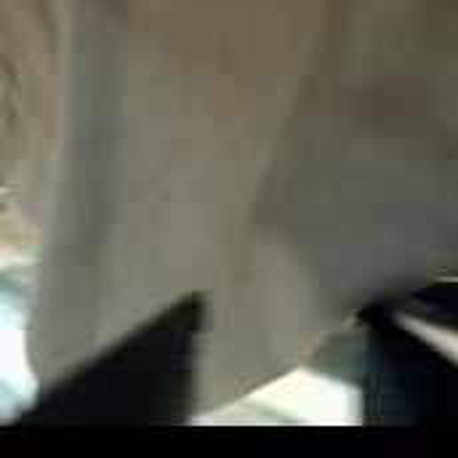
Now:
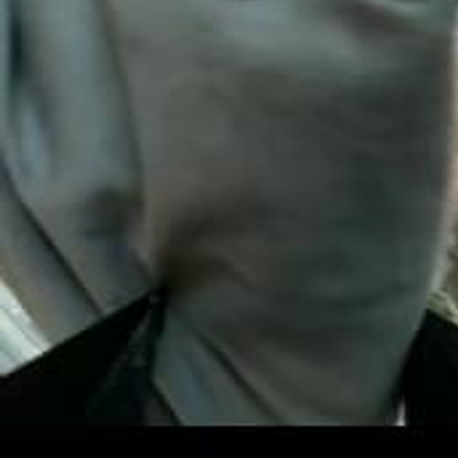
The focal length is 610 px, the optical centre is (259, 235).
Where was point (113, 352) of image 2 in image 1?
on the gripper
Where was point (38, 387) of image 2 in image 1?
on the gripper
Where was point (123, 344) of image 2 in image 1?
on the gripper
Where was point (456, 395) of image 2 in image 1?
on the gripper
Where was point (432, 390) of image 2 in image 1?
on the gripper
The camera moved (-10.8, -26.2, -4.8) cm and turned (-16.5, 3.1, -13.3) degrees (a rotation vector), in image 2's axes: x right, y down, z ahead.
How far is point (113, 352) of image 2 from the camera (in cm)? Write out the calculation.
In image 1: it moves with the camera, so can't triangulate
Depth: about 12.9 cm
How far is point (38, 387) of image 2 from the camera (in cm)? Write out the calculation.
In image 1: it moves with the camera, so can't triangulate
Depth: about 10.9 cm
